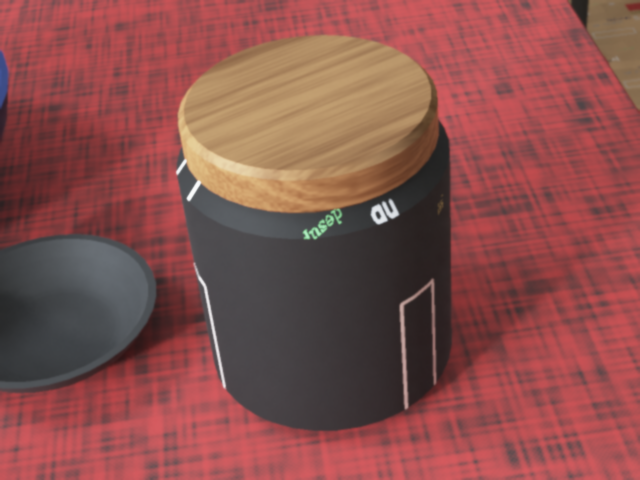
Give me the depth of the jar @ 320,228.
1) 320 mm 2) 530 mm

1

What is the true 3D distance from the point at 626,209 to the jar @ 320,228?
1) 185 mm 2) 117 mm

1

Find which of the point at 37,169 and the point at 58,254 lies farther from the camera.
1) the point at 58,254 2) the point at 37,169

2

What's the depth to the bowl @ 68,309?
1) 199 mm 2) 432 mm 3) 938 mm

2

Estimate depth: the point at 170,199.
1) 487 mm 2) 262 mm 3) 140 mm

1

Between the bowl @ 68,309 and the point at 37,169, what's the distance?
1) 105 mm 2) 181 mm

1

